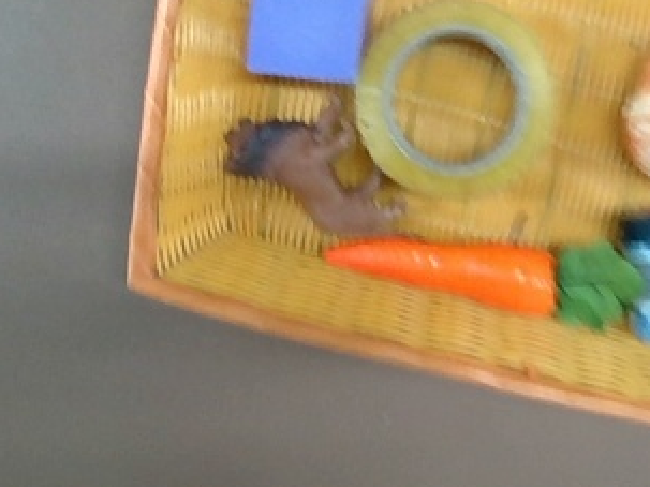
Question: Please tell me whether the spot at pixel (275, 428) or the spot at pixel (515, 365) is farther from the camera. Reply in plain English.
Answer: Out of the spot at pixel (275, 428) and the spot at pixel (515, 365), the one further from the camera is the spot at pixel (275, 428).

Question: From where this photo was taken, how far away is the spot at pixel (644, 213), in centimetres? Reply in plain English.
Answer: The spot at pixel (644, 213) appears at a camera distance of 46.7 centimeters.

Question: Depth of the spot at pixel (397, 174) from the viewer, in centimetres? Reply in plain English.
Answer: The spot at pixel (397, 174) appears at a camera distance of 48.1 centimeters.

Question: What's the depth to the spot at pixel (530, 112), in centimetres? Reply in plain English.
Answer: The depth of the spot at pixel (530, 112) is 46.6 centimeters.

Question: How far is the spot at pixel (554, 423) from the spot at pixel (513, 28), in centimetres? Reply in plain English.
Answer: From the spot at pixel (554, 423) to the spot at pixel (513, 28) it is 24.5 centimeters.

Question: The spot at pixel (513, 28): more than 81 centimeters from the lens or not? True or false?
Answer: False.

Question: The spot at pixel (554, 423) — depth, in centimetres? Reply in plain English.
Answer: The spot at pixel (554, 423) lies at roughly 51.3 centimeters from the camera.

